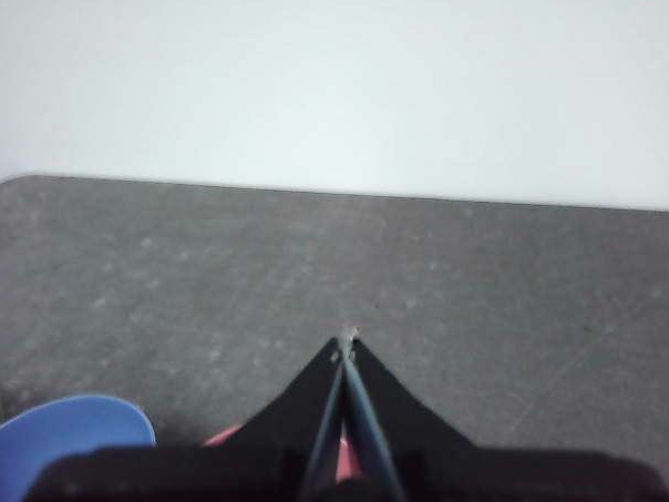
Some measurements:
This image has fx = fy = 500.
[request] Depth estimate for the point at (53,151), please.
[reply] 93.6 centimetres
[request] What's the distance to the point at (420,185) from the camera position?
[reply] 79.5 centimetres
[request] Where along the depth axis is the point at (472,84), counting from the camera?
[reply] 69.7 centimetres
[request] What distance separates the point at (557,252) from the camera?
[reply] 64.1 centimetres
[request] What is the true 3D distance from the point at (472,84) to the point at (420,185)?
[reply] 17.0 centimetres
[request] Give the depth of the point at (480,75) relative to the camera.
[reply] 68.8 centimetres
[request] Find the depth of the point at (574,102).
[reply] 67.6 centimetres
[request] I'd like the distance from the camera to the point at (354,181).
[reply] 81.8 centimetres
